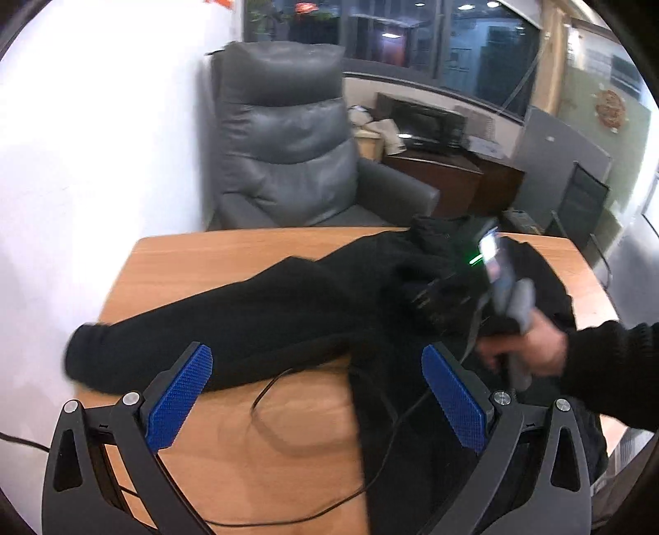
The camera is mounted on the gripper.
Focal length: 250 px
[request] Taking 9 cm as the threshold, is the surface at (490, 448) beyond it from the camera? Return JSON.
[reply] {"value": false}
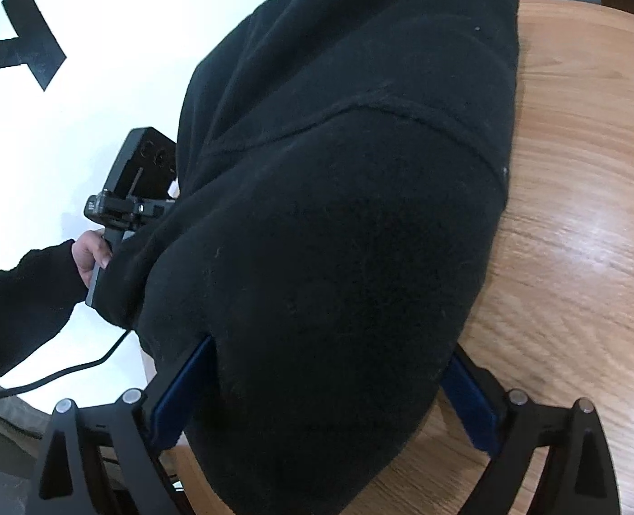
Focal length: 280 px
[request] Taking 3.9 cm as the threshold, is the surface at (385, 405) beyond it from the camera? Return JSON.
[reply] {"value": true}
